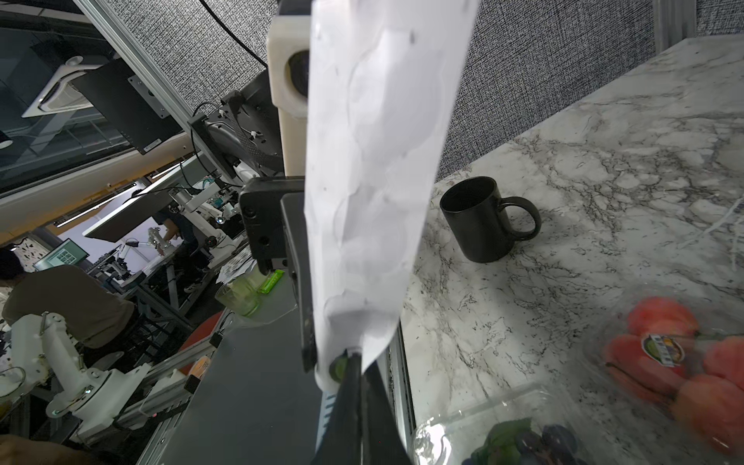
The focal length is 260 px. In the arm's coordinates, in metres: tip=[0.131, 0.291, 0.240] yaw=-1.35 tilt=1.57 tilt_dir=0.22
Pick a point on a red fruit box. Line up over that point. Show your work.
Red fruit box: at (662, 351)
Where the gripper would land: (364, 373)
Error right in the image ≈ 0.157 m
Error up in the image ≈ 0.079 m
Image right, in the arm's axes = (cos(yaw), sin(yaw)) = (cos(-1.35), sin(-1.35)) = (0.219, -0.976)
Image up, in the arm's axes = (-sin(yaw), cos(yaw)) = (0.976, 0.219)
Move = error right × image right + error up × image up = 0.157 × (0.219, -0.976) + 0.079 × (0.976, 0.219) = (0.111, -0.136) m
Target = tip + move = (0.131, 0.291) + (0.111, -0.136) = (0.242, 0.155) m
Distance to move = √(0.111² + (-0.136)²) = 0.176 m
Lined up to begin with (within 0.02 m)? 0.176 ≥ 0.02, so no
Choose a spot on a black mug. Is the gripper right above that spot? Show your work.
Black mug: at (489, 218)
Where the gripper would land: (364, 373)
Error right in the image ≈ 0.120 m
Error up in the image ≈ 0.279 m
Image right, in the arm's axes = (cos(yaw), sin(yaw)) = (cos(-1.35), sin(-1.35)) = (0.219, -0.976)
Image up, in the arm's axes = (-sin(yaw), cos(yaw)) = (0.976, 0.219)
Move = error right × image right + error up × image up = 0.120 × (0.219, -0.976) + 0.279 × (0.976, 0.219) = (0.299, -0.056) m
Target = tip + move = (0.131, 0.291) + (0.299, -0.056) = (0.430, 0.235) m
Distance to move = √(0.299² + (-0.056)²) = 0.304 m
Lined up (within 0.02 m)? 0.304 ≥ 0.02, so no
